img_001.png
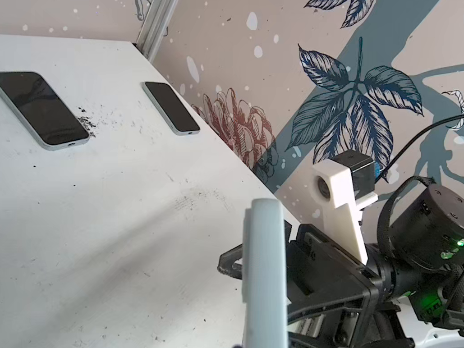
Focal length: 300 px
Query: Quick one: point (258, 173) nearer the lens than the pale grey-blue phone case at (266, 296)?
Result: No
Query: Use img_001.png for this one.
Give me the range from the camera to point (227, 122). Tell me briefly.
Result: Point (227, 122) sits about 0.815 metres away.
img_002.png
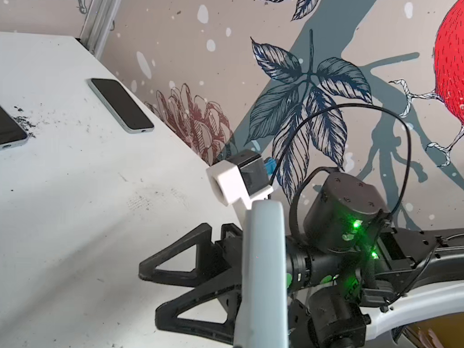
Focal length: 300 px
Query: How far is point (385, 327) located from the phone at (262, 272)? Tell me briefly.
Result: They're about 0.392 metres apart.
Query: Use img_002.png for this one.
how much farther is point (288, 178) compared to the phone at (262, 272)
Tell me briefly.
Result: It's 0.656 metres deeper.
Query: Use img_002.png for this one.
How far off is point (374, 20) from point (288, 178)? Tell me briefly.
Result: Roughly 0.355 metres in a straight line.
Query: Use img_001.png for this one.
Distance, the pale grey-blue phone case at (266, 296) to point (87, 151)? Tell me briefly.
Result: About 0.502 metres apart.
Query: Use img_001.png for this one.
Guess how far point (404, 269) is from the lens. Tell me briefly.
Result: 0.279 metres.
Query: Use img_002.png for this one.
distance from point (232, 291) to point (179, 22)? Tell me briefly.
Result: It comes to 0.647 metres.
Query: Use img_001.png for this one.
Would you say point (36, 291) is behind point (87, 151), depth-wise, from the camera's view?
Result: No
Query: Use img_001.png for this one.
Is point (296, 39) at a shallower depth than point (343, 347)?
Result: No
